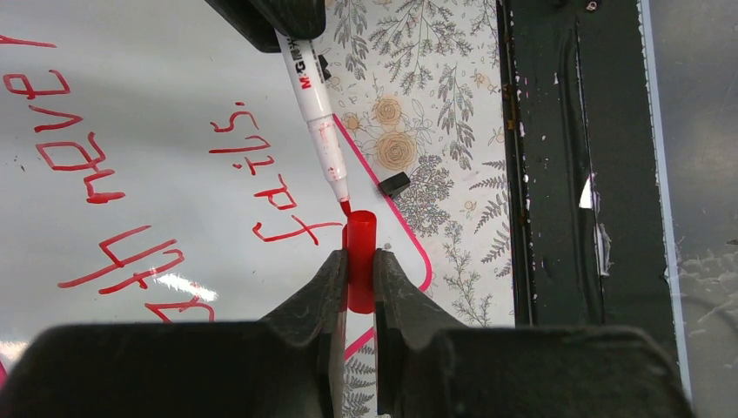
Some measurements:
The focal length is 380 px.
Need the closer of pixel (x=274, y=39) and pixel (x=629, y=180) to the camera. -> pixel (x=274, y=39)
Which of these two is further from the camera: the red cap @ (x=360, y=257), pixel (x=26, y=149)? -> pixel (x=26, y=149)
Give the depth of pixel (x=714, y=256) relative to the camera. -> 33.9cm
Compare the depth of pixel (x=117, y=50) and pixel (x=640, y=248); which is closer to the camera? -> pixel (x=117, y=50)
What is the distance between the camera and pixel (x=648, y=141)? -> 35.1cm
